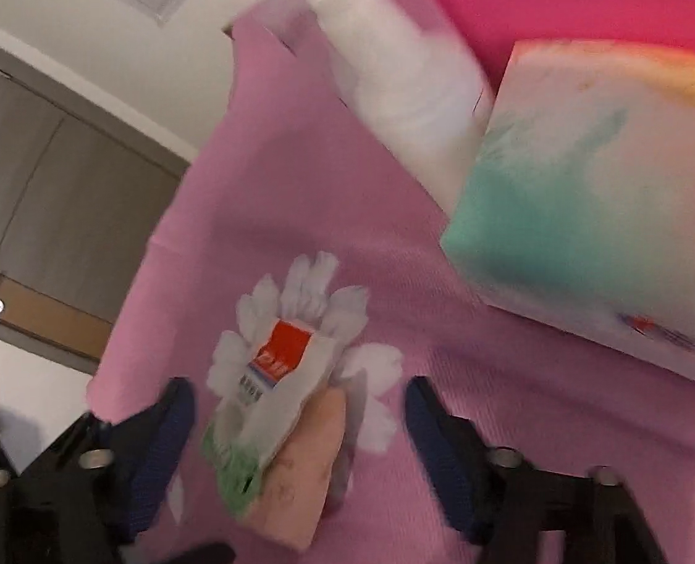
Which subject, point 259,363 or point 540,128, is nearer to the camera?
point 540,128

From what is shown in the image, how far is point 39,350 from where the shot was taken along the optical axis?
1.044 metres

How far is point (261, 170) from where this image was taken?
0.958 ft

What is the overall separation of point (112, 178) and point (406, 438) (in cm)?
134.8

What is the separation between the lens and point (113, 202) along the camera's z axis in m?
1.131

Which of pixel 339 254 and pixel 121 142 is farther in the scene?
pixel 121 142

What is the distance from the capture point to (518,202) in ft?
0.283

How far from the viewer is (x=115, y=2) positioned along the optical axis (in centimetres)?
46.1

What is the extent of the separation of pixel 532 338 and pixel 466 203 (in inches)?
2.24

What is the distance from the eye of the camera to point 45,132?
897 millimetres

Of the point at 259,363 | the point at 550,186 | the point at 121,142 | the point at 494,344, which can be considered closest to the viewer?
the point at 550,186

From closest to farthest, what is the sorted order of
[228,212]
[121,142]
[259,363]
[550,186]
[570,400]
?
[550,186] → [570,400] → [259,363] → [228,212] → [121,142]

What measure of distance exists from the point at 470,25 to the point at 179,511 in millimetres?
296

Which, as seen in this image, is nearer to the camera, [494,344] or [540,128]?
[540,128]

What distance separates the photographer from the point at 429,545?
0.113 m

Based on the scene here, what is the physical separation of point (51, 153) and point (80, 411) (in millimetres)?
1000

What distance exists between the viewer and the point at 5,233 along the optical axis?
34.77 inches

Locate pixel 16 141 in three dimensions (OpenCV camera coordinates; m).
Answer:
(-1.072, -0.479, 0.832)

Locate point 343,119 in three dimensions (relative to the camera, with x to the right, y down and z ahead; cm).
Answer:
(-0.1, -11.3, 24.9)

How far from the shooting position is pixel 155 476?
74 mm

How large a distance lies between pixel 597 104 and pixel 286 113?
28.0 centimetres

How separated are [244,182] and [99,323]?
1.236 metres

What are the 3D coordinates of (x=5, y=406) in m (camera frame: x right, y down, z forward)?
(-1.277, 0.484, 0.944)
